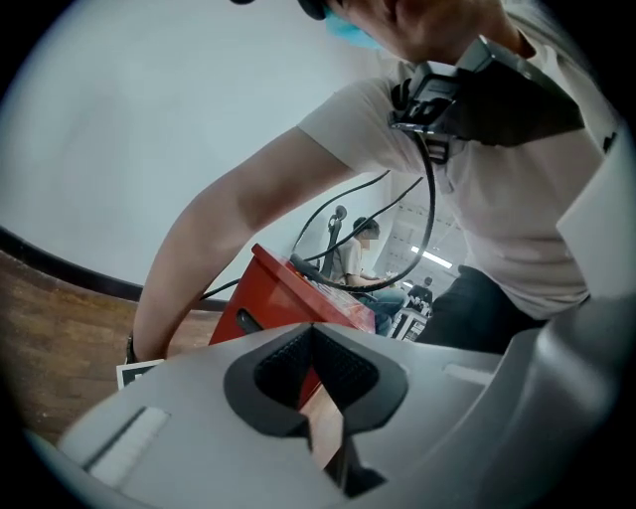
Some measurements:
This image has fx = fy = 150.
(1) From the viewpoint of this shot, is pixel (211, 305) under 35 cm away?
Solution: No.
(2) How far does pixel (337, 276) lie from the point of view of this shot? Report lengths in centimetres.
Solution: 104.1
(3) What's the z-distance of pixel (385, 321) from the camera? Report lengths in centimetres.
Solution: 97.7
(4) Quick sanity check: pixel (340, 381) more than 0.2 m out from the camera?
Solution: No.
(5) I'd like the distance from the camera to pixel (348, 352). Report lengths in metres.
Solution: 0.070
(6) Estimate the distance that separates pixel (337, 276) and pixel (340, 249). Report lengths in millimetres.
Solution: 208
